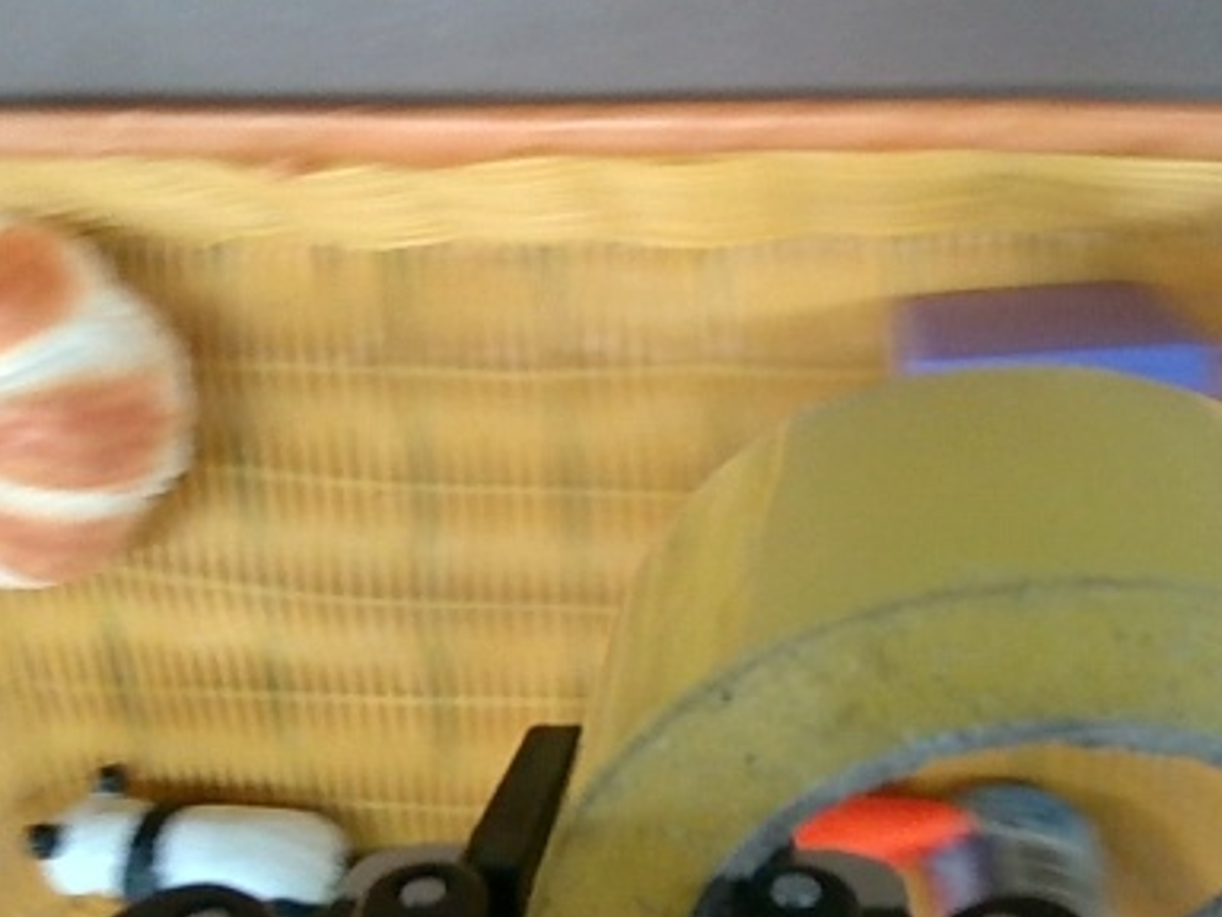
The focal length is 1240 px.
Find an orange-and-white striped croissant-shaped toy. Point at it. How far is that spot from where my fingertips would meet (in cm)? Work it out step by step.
Where the fingertips would meet: pixel (645, 846), depth ~ 16.4 cm
Orange-and-white striped croissant-shaped toy: pixel (39, 399), depth ~ 29.0 cm
Ahead = object depth - fingertip depth = 29.0 - 16.4 = 12.6 cm
Right of the fingertips ~ -15.1 cm
Down from the fingertips ~ -5.8 cm
Straight-line distance = sqrt(ahead**2 + right**2 + down**2) = sqrt(12.6**2 + (-15.1)**2 + (-5.8)**2) = 20.5 cm
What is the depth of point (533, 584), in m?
0.35
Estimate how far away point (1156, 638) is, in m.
0.10
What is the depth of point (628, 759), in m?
0.11
